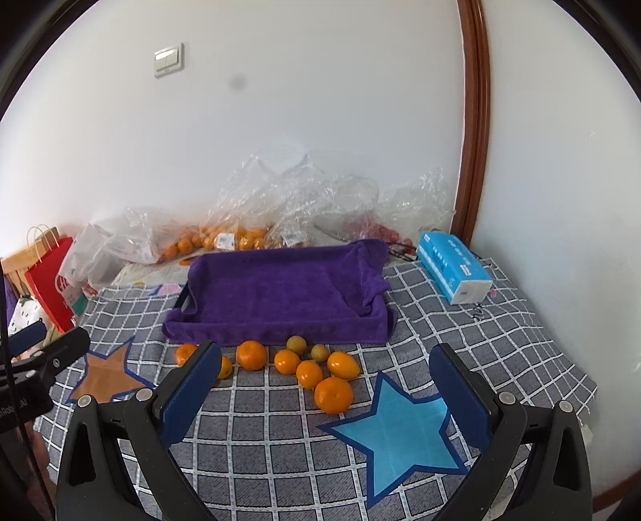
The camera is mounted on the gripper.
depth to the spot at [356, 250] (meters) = 0.477
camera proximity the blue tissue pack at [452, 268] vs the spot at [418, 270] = blue tissue pack at [452, 268]
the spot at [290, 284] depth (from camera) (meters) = 0.443
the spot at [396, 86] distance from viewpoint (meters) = 0.462
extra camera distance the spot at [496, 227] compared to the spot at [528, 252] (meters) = 0.104
